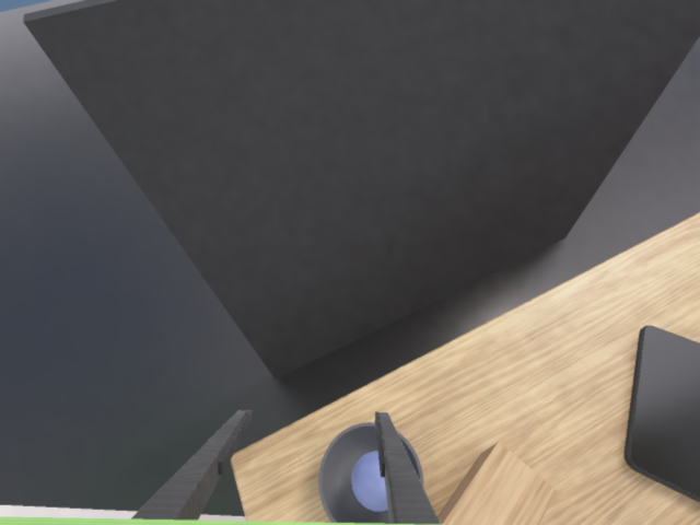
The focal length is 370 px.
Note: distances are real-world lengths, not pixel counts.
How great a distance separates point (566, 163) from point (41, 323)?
179.2 centimetres

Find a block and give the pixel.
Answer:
(499, 492)

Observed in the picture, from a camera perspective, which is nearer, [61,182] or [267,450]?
[267,450]

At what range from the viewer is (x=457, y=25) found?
1.753 feet

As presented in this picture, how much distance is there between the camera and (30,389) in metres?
1.19

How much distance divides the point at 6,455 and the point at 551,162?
5.695 feet

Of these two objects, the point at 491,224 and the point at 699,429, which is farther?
the point at 491,224

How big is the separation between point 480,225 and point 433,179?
1.047 feet

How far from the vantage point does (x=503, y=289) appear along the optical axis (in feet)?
4.28

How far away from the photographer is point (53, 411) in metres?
1.15

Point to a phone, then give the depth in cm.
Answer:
(665, 411), 33.9 cm

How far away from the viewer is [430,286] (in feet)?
3.85

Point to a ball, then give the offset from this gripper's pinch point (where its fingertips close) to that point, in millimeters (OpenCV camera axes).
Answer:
(370, 482), offset (31, 107, 133)

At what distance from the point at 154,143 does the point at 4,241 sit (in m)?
1.66

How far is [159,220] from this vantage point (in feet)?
5.24

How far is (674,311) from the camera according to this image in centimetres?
40.3

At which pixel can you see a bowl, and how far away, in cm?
(340, 475), 32.8 cm

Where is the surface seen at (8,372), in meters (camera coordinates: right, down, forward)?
(-1.139, 0.366, 1.232)

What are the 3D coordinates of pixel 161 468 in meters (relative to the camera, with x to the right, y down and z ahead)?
(-0.530, 0.579, 1.038)

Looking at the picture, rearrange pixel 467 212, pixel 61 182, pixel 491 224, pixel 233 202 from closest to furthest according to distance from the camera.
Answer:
pixel 233 202, pixel 467 212, pixel 491 224, pixel 61 182

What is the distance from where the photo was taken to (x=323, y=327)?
1050mm
